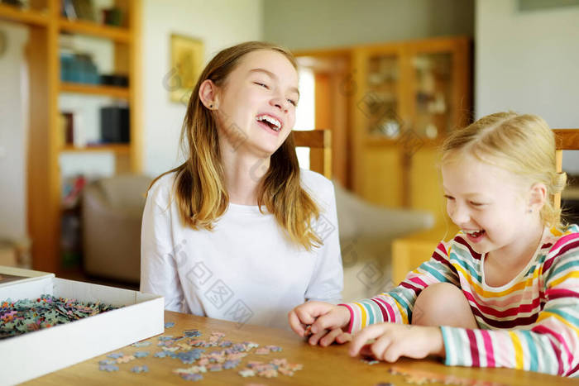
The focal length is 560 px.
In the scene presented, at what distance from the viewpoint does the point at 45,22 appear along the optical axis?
13.1 ft

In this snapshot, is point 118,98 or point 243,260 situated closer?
point 243,260

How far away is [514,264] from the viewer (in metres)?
0.98

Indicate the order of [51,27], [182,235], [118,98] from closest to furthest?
[182,235] < [51,27] < [118,98]

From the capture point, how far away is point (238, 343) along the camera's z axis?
0.84 m

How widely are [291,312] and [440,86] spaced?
5.05 meters

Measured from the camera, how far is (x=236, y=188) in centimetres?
139

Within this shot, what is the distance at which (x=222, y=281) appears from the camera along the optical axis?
1.31m

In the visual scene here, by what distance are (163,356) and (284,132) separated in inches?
26.5

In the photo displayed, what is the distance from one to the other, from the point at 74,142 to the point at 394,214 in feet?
8.48

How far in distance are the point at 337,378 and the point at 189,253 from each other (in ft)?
2.20

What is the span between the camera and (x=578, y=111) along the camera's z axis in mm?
4609

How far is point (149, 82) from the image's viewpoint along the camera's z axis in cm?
513

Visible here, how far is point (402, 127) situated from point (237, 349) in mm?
4989

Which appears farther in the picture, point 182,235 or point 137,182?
point 137,182

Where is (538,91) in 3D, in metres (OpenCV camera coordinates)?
(2.12, -0.87, 4.80)

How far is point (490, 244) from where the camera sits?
0.94m

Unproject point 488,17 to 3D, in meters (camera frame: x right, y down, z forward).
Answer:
(1.76, -1.55, 4.98)

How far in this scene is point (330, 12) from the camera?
625 cm

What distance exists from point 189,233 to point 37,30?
11.5 ft

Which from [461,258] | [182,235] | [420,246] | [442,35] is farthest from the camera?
[442,35]

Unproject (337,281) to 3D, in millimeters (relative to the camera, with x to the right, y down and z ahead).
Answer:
(119, 222, 1417)

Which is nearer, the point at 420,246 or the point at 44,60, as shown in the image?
the point at 420,246
